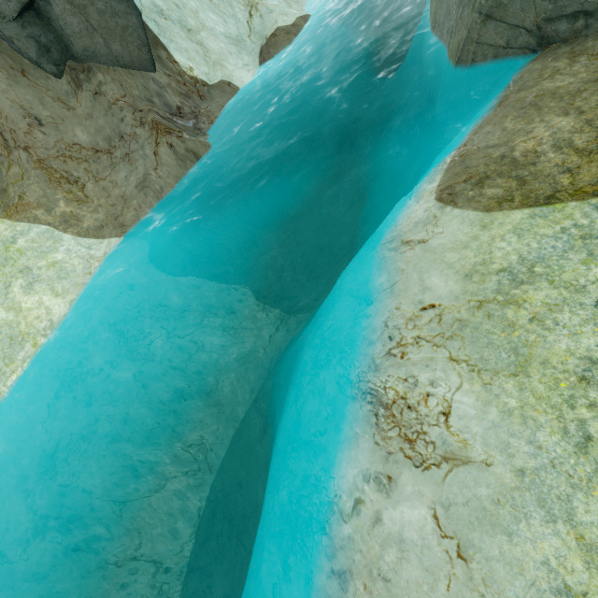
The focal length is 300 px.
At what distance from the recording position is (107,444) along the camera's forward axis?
10.9 meters

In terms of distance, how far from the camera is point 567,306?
4160mm

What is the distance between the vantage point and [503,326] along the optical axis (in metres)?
4.43

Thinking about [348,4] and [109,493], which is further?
[348,4]

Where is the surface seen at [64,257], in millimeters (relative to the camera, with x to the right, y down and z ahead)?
(-10315, -1825, 13125)

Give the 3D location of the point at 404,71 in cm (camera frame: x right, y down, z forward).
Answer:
(508, -1100, 1446)

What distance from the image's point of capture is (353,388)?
541 centimetres

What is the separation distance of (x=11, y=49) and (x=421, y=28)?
720 inches

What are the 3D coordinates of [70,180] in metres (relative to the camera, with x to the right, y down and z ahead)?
(-10.82, -5.60, 14.16)

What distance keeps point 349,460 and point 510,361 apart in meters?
2.80

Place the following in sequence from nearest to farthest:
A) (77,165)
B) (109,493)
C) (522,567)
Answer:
1. (522,567)
2. (109,493)
3. (77,165)

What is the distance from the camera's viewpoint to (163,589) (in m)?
10.6

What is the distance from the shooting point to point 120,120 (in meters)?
14.0

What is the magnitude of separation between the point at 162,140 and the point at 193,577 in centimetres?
1752

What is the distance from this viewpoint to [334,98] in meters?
16.5

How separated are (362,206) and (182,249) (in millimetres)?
8698

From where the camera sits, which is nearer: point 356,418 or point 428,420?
point 428,420

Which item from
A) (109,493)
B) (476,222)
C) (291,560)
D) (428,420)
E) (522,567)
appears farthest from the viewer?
(109,493)

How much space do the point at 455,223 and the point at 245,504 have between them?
12.0m

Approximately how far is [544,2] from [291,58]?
13.7 m

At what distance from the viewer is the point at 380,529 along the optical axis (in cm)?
399

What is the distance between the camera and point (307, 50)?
17.2 metres
